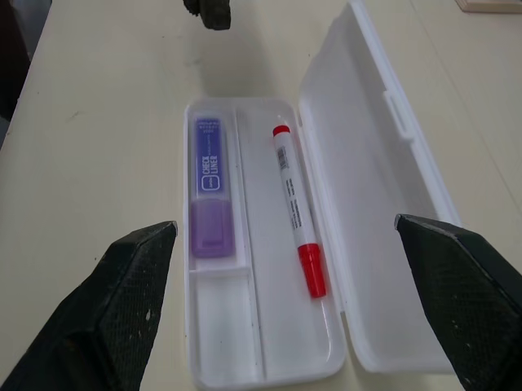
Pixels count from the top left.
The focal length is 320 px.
**the depth at the purple marker at (210, 208) in mm?**
It's about 203 mm away.

**Quick check: width of the purple marker at (210, 208) in mm?**
roughly 24 mm

**Hey, how wide's the red marker at (308, 250) in mm?**
The red marker at (308, 250): about 14 mm.

